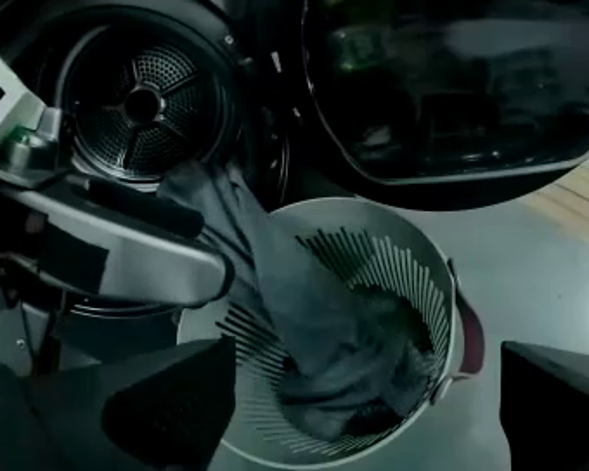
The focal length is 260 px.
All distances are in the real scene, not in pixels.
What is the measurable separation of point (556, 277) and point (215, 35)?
0.75m

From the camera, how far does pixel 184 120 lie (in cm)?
72.4

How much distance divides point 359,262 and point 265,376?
27.4 cm

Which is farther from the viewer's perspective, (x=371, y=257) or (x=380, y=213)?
(x=371, y=257)

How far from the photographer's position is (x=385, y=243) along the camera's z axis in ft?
1.24

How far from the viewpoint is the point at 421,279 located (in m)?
0.34

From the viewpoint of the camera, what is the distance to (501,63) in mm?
173

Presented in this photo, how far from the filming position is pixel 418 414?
0.17 m

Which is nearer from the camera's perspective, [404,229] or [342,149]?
[342,149]

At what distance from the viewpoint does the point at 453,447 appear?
0.32 m

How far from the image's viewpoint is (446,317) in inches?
10.49

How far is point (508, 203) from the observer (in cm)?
54.2

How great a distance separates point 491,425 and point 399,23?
592mm

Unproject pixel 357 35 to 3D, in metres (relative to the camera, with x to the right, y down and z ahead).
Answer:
(0.048, -0.183, 0.197)

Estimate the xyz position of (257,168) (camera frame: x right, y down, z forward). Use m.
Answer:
(-0.059, -0.100, 0.401)

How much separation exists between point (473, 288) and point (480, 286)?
0.02 meters
